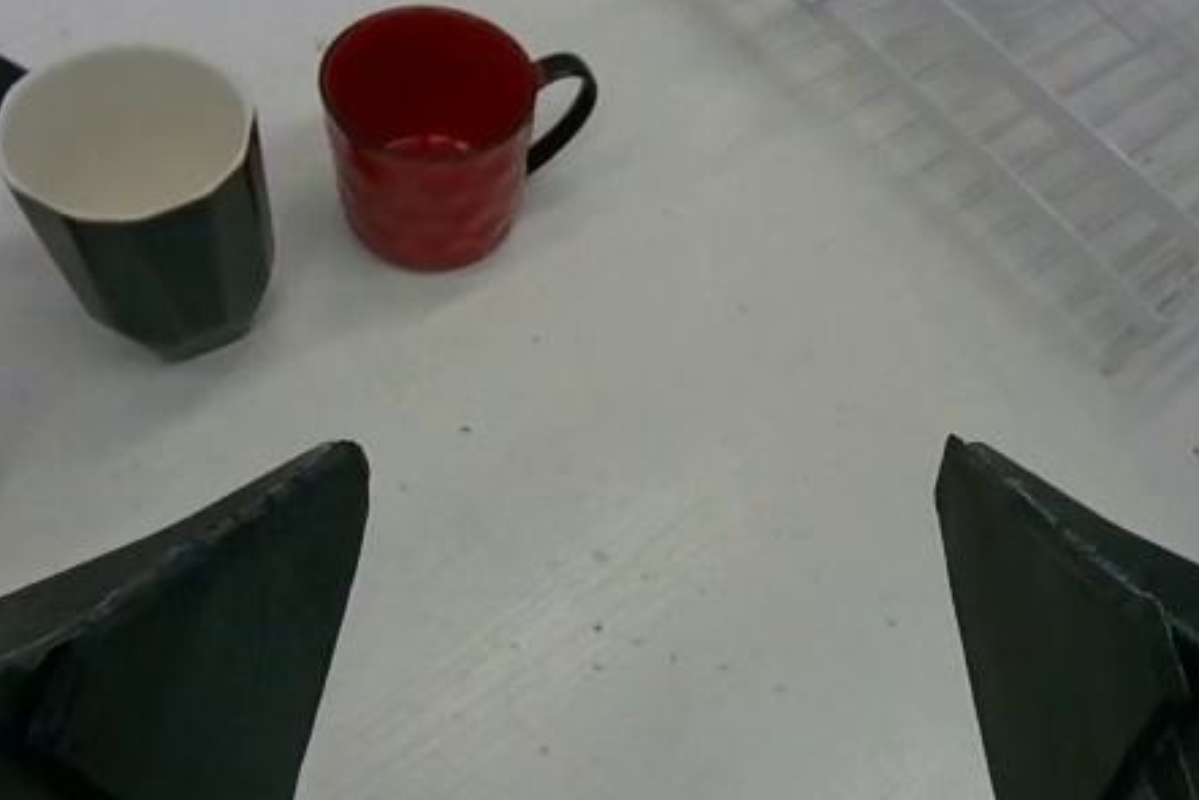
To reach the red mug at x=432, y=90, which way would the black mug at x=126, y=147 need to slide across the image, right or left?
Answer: right
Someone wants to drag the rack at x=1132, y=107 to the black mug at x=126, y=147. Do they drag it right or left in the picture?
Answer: left
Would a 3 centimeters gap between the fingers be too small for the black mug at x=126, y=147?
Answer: yes
